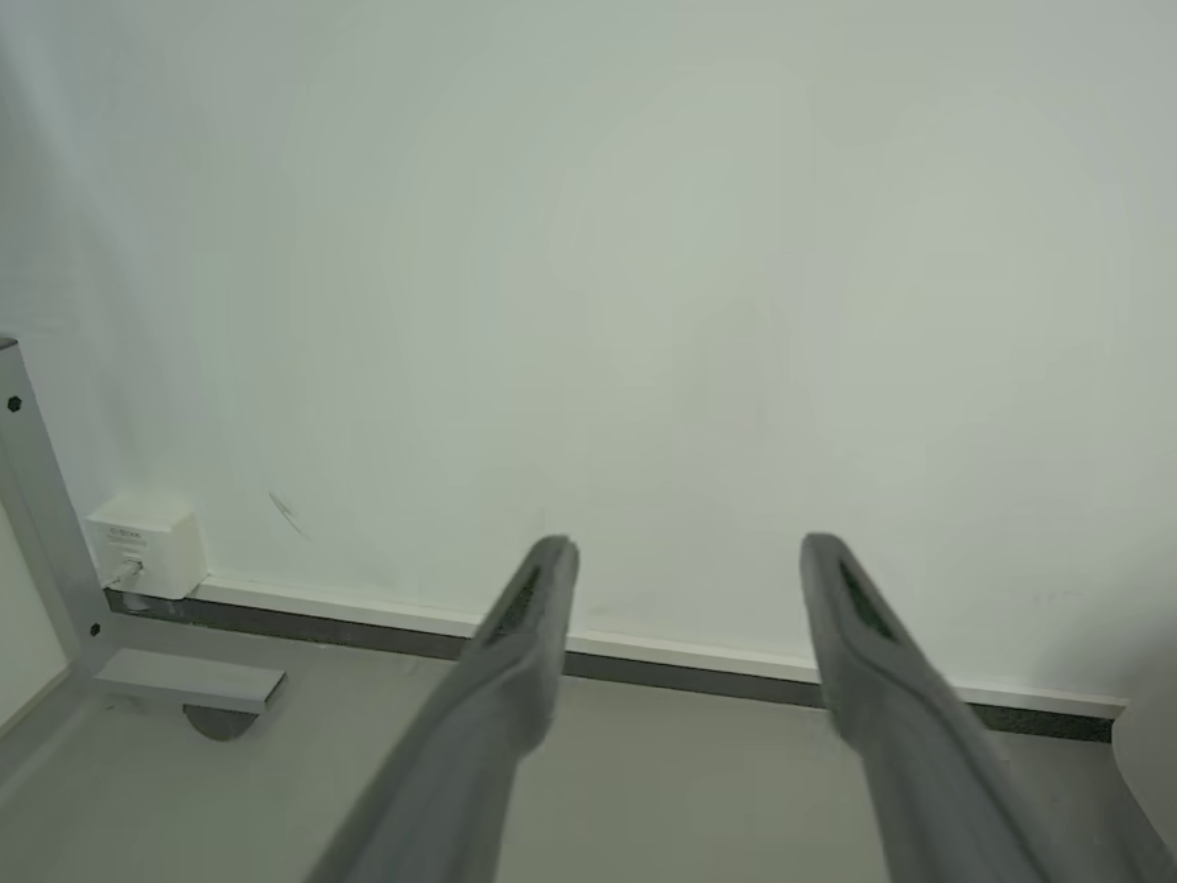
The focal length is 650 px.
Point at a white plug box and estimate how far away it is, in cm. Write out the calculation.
Pixel: (147, 532)
Opposite edges: (146, 495), (146, 594)
Size in pixels = 594 - 495 = 99 px
True size ≈ 10.6 cm
Distance = focal length * true size / size in pixels = 650 * 10.6 / 99 = 69.6 cm
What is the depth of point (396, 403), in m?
0.62
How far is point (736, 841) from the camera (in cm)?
62.7
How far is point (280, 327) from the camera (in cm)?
58.7
